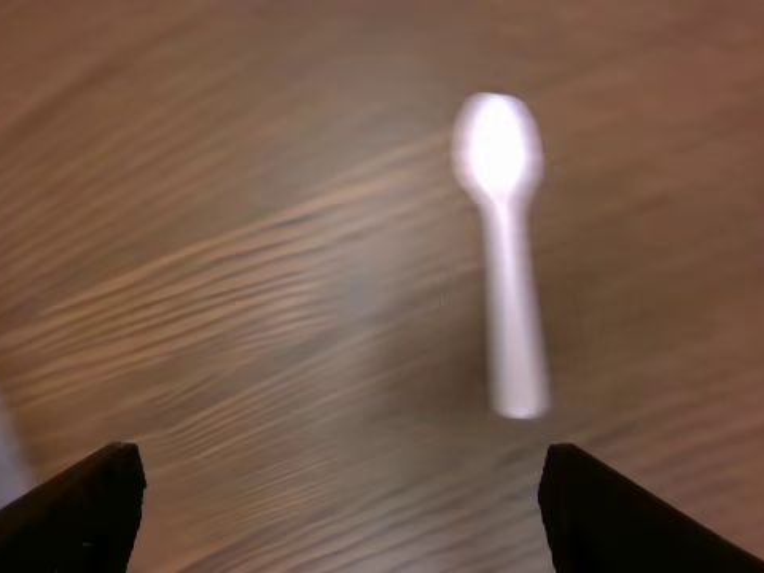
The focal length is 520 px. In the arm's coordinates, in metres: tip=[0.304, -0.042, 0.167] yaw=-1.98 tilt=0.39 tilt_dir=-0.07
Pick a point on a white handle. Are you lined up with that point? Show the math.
White handle: at (519, 392)
Going straight down, the gripper lands at: (381, 329)
Error right in the picture: about 0.071 m
Error up in the picture: about -0.029 m
Picture right, in the arm's axes = (cos(yaw), sin(yaw)) = (cos(-1.98), sin(-1.98)) = (-0.398, -0.917)
Picture up, in the arm's axes = (-sin(yaw), cos(yaw)) = (0.917, -0.398)
Move = error right * picture right + error up * picture up = 0.071 * (-0.398, -0.917) + (-0.029) * (0.917, -0.398) = (-0.055, -0.054) m
Goal = tip + move = (0.304, -0.042) + (-0.055, -0.054) = (0.249, -0.096) m
Distance to move = sqrt((-0.055)^2 + (-0.054)^2) = 0.077 m
Lined up (within 0.02 m)? 0.077 >= 0.02, so no
